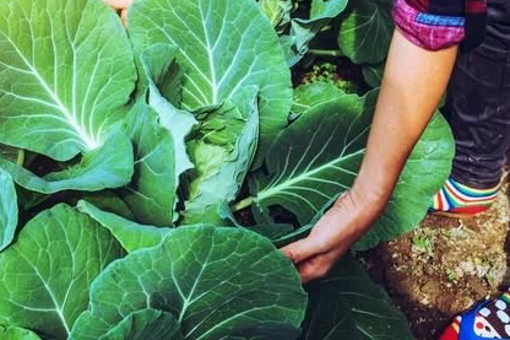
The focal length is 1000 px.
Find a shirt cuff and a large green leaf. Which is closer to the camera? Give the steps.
Shirt cuff: pixel (427, 26), depth ~ 142.9 cm
Large green leaf: pixel (202, 286), depth ~ 160.4 cm
Comparison: 142.9 < 160.4
Closer: shirt cuff
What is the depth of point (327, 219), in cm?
167.6
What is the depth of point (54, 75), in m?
1.93
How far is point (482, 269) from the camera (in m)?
2.29
